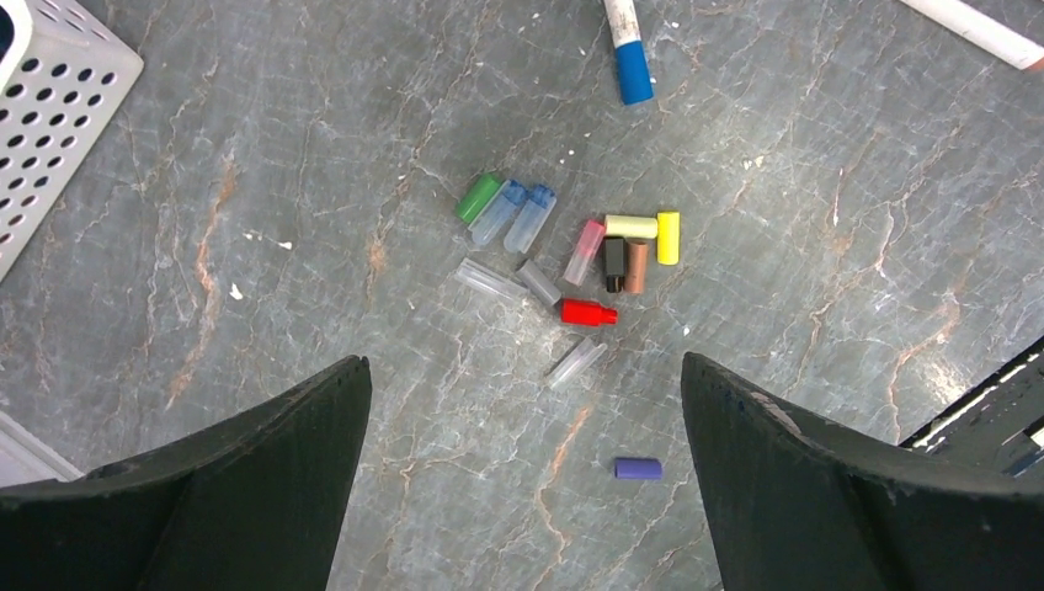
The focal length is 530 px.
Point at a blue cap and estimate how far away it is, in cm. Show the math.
Pixel: (635, 83)
Opposite edges: (626, 45), (639, 101)
Size in the image = √((639 − 626)² + (101 − 45)²) = 57 px
Actual size ≈ 3.0 cm
Distance from the camera = focal length × actual size / size in the image = 530 × 3.0 / 57 = 27.9 cm
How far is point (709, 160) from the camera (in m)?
0.313
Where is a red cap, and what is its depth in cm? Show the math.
Pixel: (581, 313)
Opposite edges: (561, 310), (617, 317)
Size in the image = √((617 − 561)² + (317 − 310)²) = 56 px
Actual size ≈ 3.5 cm
Distance from the camera = focal length × actual size / size in the image = 530 × 3.5 / 56 = 33.1 cm
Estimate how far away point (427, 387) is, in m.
0.351
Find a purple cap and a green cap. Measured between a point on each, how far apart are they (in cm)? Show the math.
Purple cap: at (632, 468), depth ≈ 35.3 cm
Green cap: at (477, 200), depth ≈ 31.2 cm
Difference in the image plane ≈ 19.7 cm
Depth difference = 35.3 − 31.2 = 4.1 cm
Distance = √(difference in the image plane² + depth difference²) = √(19.7² + 4.1²) = 20.1 cm
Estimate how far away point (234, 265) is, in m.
0.335
